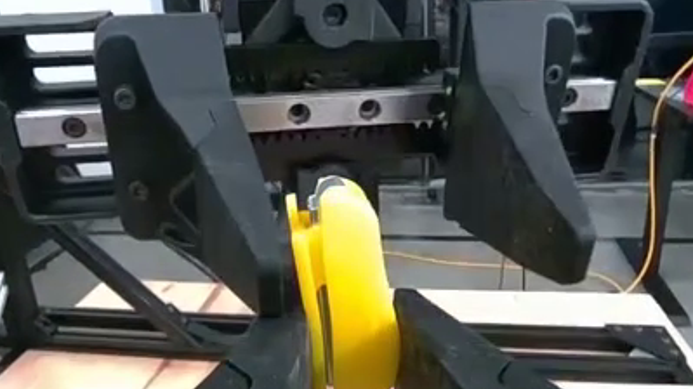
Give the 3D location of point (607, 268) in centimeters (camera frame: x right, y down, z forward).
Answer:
(120.0, 34.5, 267.7)

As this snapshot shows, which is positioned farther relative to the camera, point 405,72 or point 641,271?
point 641,271

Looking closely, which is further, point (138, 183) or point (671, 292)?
point (671, 292)

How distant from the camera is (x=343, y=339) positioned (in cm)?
9.1

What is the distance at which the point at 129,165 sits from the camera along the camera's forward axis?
0.452 feet

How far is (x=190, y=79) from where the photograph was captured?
0.121 meters

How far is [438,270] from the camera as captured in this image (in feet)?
8.611

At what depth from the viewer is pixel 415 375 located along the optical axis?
0.082 m

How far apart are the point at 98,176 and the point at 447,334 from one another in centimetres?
12.0

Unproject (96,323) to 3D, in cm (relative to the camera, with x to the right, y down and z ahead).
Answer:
(-32.1, 16.6, 68.7)

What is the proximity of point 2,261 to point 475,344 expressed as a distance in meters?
0.688

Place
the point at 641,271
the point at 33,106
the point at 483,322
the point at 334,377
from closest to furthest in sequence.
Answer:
the point at 334,377 < the point at 33,106 < the point at 483,322 < the point at 641,271

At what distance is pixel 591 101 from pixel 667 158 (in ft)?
8.016

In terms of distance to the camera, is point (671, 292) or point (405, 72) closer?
point (405, 72)

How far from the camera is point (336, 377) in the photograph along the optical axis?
0.298 ft

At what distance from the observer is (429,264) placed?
2684 mm

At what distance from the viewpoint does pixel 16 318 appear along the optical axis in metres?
0.648

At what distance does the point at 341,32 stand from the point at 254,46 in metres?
0.025

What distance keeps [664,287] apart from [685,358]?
2.200 meters

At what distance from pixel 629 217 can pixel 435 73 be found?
3.447 metres

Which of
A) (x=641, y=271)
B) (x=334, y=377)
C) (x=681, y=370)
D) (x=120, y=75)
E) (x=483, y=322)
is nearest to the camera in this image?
(x=334, y=377)

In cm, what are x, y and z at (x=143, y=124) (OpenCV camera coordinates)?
(-5.0, -1.7, 13.4)

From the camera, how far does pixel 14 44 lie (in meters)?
0.149
